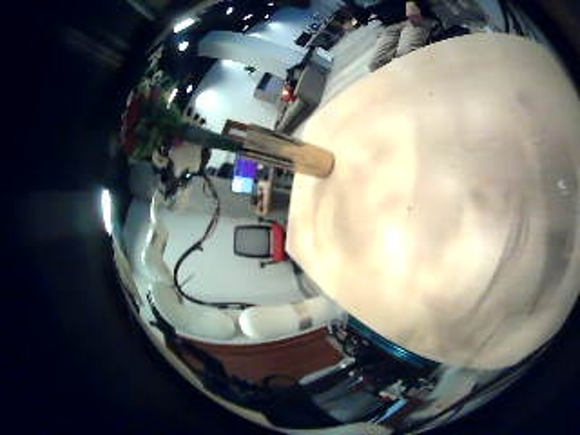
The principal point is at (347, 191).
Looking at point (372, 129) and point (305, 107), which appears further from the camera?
point (305, 107)

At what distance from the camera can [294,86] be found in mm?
2156

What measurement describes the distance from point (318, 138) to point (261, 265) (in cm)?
164.8

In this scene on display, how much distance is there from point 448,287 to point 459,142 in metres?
0.242

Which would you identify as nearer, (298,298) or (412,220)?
(412,220)

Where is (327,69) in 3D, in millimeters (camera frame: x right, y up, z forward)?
(-470, 2693, 2339)

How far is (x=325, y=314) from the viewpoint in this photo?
322 millimetres

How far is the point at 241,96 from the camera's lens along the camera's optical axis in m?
2.429

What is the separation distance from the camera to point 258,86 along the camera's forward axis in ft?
7.426

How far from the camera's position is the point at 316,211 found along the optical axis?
18.90 inches

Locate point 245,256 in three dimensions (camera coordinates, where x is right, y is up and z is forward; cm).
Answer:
(-127.1, -80.3, 132.1)

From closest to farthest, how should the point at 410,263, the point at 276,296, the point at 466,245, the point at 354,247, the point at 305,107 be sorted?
1. the point at 466,245
2. the point at 410,263
3. the point at 354,247
4. the point at 276,296
5. the point at 305,107

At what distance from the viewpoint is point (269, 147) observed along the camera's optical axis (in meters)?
0.316

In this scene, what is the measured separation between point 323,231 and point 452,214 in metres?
0.360

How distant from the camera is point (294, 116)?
2471mm

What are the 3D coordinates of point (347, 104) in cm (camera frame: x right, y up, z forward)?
(-0.5, 32.5, 45.2)

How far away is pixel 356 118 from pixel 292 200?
0.499 meters

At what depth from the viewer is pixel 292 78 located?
2067mm

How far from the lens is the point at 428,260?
194 mm

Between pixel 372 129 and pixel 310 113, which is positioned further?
pixel 310 113

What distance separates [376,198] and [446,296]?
0.773 feet

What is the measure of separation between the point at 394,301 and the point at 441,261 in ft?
0.420

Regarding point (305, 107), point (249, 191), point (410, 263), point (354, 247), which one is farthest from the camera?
point (305, 107)
